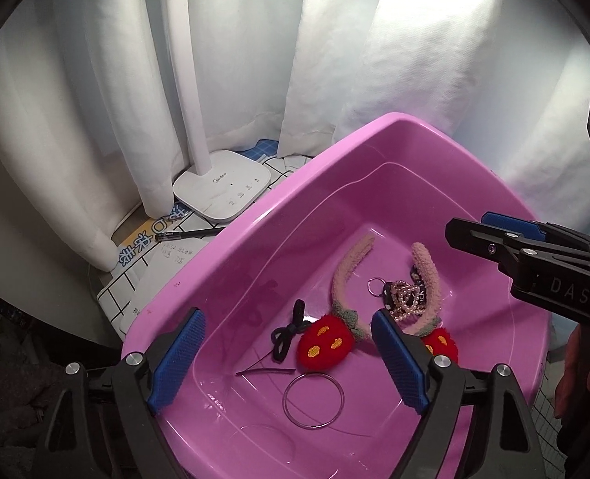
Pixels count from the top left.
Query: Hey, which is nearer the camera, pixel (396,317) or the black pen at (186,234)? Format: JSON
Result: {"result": "pixel (396,317)"}
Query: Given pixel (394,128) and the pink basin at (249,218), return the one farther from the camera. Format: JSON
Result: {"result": "pixel (394,128)"}
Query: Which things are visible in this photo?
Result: The photo shows a pink basin holding a fuzzy pink band with red ornaments, metal rings, a beaded item and thin black items, with a white stand base and pale curtains behind it.
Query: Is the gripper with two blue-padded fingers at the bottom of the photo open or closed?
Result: It is open.
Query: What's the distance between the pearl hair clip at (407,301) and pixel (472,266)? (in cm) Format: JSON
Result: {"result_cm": 11.7}
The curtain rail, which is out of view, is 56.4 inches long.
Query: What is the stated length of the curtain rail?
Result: 56.4 inches.
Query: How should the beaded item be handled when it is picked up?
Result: It should be gripped gently and lifted slowly so that its beads do not snag on neighbouring items or come loose.
